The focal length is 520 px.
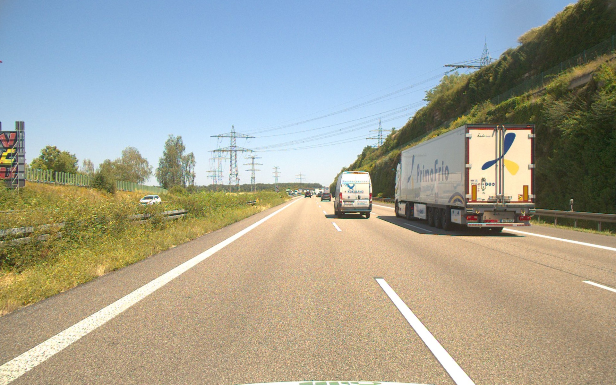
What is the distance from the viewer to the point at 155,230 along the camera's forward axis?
16.4 metres

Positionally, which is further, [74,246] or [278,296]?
[74,246]

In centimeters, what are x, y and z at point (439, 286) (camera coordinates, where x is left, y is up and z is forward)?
(-209, -152, 854)

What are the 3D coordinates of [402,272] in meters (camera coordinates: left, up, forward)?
(-1.74, -1.54, 10.05)

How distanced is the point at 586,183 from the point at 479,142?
13116 millimetres

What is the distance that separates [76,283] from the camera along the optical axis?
853 centimetres

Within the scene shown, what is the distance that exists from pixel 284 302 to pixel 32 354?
3.24 meters

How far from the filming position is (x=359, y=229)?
71.8ft

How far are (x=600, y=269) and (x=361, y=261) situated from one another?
495 cm

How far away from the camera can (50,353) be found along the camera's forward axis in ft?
16.1

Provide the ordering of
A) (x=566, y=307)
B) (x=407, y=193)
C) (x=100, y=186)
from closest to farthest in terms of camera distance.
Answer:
(x=566, y=307), (x=407, y=193), (x=100, y=186)

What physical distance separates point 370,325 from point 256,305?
1.72 meters

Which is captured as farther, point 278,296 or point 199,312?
point 278,296

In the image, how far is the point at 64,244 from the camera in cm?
1083

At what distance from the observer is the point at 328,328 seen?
5844 millimetres

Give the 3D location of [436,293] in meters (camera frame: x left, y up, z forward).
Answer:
(-1.93, -1.55, 8.08)

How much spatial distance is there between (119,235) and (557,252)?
11.5m

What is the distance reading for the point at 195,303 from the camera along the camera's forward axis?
7156 millimetres

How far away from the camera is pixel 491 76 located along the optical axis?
64.4 m

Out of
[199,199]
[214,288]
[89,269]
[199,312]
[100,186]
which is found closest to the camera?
[199,312]

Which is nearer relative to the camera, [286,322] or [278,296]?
[286,322]

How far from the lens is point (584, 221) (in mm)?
26558

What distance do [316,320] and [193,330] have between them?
1448 mm
